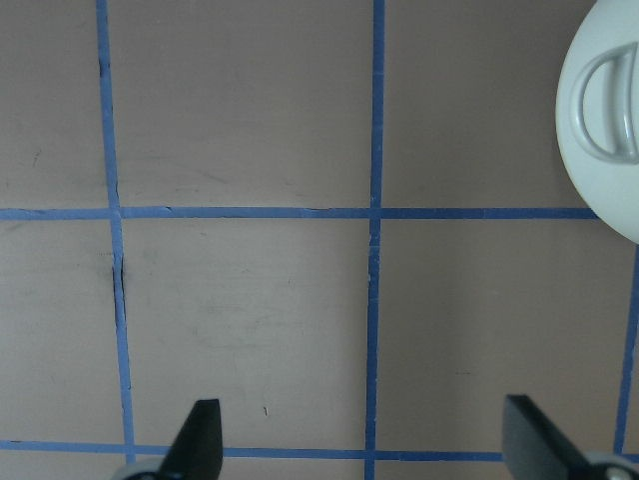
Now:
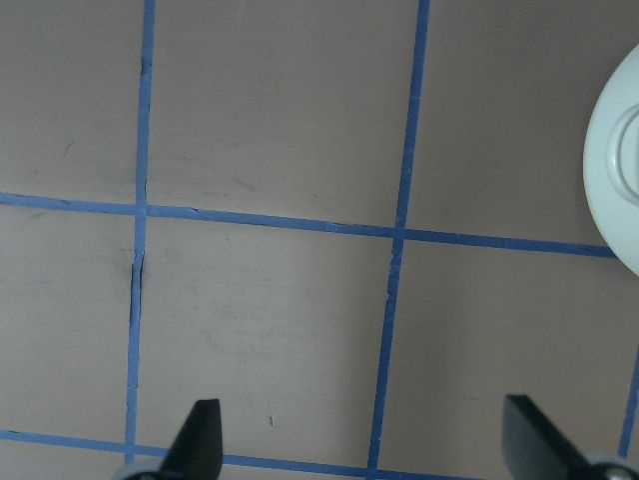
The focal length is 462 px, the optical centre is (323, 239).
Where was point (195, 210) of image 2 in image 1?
[168, 208]
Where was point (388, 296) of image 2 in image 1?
[370, 277]
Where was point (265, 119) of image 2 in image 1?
[228, 110]
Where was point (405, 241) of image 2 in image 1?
[382, 220]
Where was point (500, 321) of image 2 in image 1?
[486, 293]
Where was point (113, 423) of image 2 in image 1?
[111, 425]
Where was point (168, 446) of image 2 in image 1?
[168, 445]
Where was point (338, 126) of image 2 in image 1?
[303, 110]
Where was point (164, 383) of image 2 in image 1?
[156, 382]
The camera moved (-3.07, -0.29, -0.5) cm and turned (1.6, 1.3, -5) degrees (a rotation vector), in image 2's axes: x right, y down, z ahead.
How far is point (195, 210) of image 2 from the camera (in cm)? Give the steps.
Match in image 1: (168, 208)
Lens distortion: small
Without the rotation = (168, 208) rotated by (-1.6, -1.3, 5) degrees = (159, 207)
Parallax in x = 159 - 195 = -36 px
Pixels from centre = 159 - 323 = -164 px
Depth = (focal length * move right - pixels from centre * move ahead) / parallax = (462 * (-3.07) - (-164) * (-0.5)) / (-36) = (-1418.34 - 82) / (-36) = -1500.34 / (-36) = 41.7 cm
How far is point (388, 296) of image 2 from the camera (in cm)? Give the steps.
Match in image 1: (370, 277)
Lens distortion: small
Without the rotation = (370, 277) rotated by (-1.6, -1.3, 5) degrees = (356, 293)
Parallax in x = 356 - 388 = -32 px
Pixels from centre = 356 - 323 = 33 px
Depth = (focal length * move right - pixels from centre * move ahead) / parallax = (462 * (-3.07) - 33 * (-0.5)) / (-32) = (-1418.34 - (-16.5)) / (-32) = -1401.84 / (-32) = 43.8 cm
